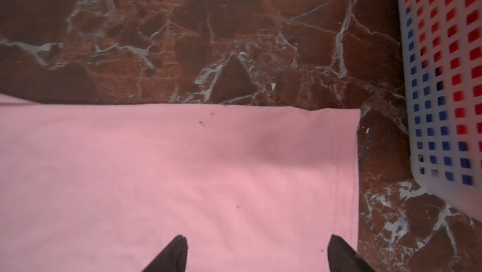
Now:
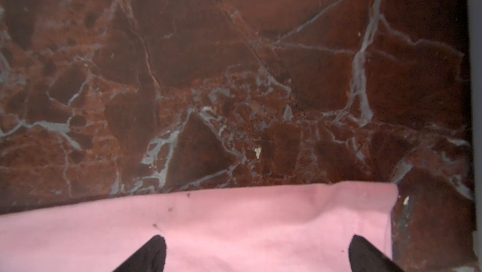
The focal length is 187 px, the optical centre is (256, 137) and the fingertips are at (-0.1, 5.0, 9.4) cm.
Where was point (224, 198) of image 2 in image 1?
[249, 109]
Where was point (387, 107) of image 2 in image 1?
[355, 68]
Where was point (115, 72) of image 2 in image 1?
[186, 22]
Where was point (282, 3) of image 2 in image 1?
out of view
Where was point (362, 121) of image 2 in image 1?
[340, 75]
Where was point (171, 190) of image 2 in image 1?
[212, 103]
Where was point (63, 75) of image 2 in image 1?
[151, 18]
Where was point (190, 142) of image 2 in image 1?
[229, 73]
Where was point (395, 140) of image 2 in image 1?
[360, 89]
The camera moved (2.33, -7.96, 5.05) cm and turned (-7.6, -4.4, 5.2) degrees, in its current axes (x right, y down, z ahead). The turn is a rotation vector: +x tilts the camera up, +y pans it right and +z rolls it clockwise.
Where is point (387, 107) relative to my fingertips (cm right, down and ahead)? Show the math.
Match in image 1: (355, 68)
Lens distortion: small
Corrected for the turn = (355, 68) rotated by (7.6, 4.4, -5.2) degrees = (373, 23)
Parallax in y = 23 − 107 = -84 px
Pixels from centre = 23 − 137 = -114 px
Depth = (focal length × move down − pixels from centre × move ahead) ÷ parallax = (187 × (-7.96) − (-114) × 5.05) ÷ (-84) = (-1488.52 − (-575.7)) ÷ (-84) = -912.82 ÷ (-84) = 10.9 cm
Right of the camera ≈ 7.7 cm
Down from the camera ≈ -1.6 cm
Offset = (right, down, depth) − fingertips = (7.7, -1.6, 10.9) − (-0.1, 5.0, 9.4) = (7.8, -6.6, 1.5) cm
Between the fingers? no
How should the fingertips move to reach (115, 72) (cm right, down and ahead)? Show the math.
Match in image 1: (186, 22)
Lens distortion: small, but non-square pixels can throw off triangulation
Estimated depth ≈ 11.3 cm
Right of the camera ≈ -8.5 cm
Down from the camera ≈ -3.6 cm
Offset = (right, down, depth) − fingertips = (-8.5, -3.6, 11.3) − (-0.1, 5.0, 9.4) = (-8.4, -8.6, 1.9) cm
Between the fingers? no
